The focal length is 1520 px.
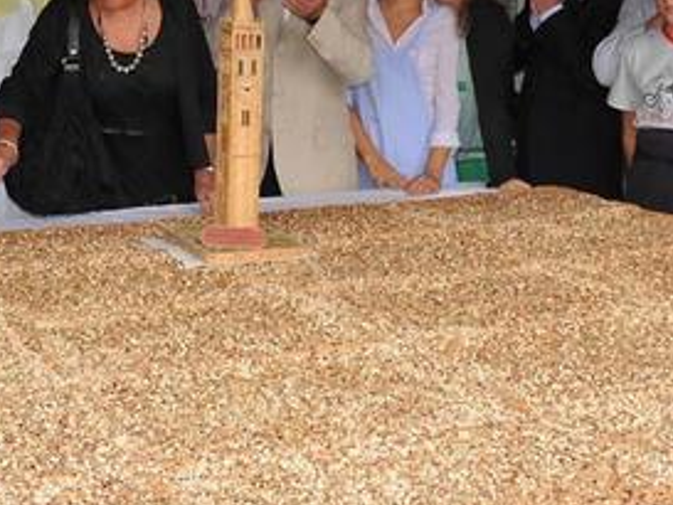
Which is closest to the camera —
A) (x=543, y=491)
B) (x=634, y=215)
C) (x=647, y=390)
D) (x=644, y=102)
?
(x=543, y=491)

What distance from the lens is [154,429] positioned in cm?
150

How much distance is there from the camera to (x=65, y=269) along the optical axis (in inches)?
87.3

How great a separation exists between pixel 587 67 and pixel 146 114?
1.26 meters

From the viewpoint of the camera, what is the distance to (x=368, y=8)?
12.0 feet

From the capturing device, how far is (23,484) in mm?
1350

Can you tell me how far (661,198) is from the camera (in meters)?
3.29

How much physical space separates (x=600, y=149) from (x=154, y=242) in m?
1.68

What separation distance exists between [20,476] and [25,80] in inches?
66.5

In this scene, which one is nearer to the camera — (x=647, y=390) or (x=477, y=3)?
(x=647, y=390)

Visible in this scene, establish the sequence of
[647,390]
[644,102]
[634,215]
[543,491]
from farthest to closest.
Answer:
1. [644,102]
2. [634,215]
3. [647,390]
4. [543,491]

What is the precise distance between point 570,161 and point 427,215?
120 centimetres

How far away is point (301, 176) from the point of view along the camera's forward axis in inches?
141

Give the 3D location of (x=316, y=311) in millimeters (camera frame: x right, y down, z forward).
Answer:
(-25, 75, 1970)

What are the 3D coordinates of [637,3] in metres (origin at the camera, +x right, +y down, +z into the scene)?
(0.75, -0.62, 3.75)

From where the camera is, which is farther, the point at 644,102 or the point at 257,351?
the point at 644,102

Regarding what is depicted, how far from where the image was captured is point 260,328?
1883mm

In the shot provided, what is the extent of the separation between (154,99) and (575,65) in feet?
4.05

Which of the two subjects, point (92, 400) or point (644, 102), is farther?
point (644, 102)

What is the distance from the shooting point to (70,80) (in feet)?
9.56

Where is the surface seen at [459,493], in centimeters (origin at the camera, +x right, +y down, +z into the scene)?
(11, 21, 134)

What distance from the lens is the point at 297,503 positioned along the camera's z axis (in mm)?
1313

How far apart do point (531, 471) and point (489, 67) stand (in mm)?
2428
